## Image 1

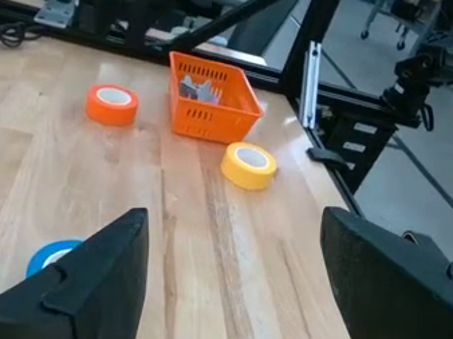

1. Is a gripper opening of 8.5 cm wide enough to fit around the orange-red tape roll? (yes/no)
yes
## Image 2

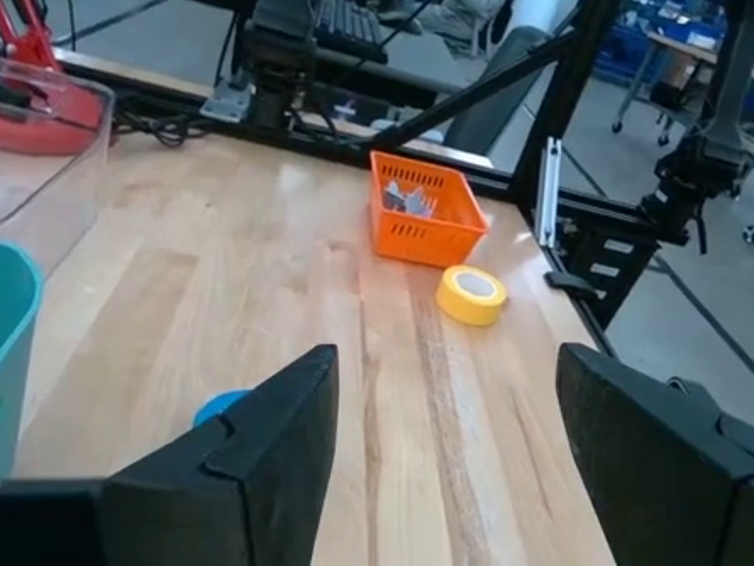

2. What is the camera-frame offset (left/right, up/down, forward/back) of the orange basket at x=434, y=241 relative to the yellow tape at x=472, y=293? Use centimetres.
2.9 cm left, 4.8 cm up and 5.1 cm forward
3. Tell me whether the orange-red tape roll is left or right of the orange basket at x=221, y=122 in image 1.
left
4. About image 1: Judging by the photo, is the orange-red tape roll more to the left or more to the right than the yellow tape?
left
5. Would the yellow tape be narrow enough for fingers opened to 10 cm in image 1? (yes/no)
yes
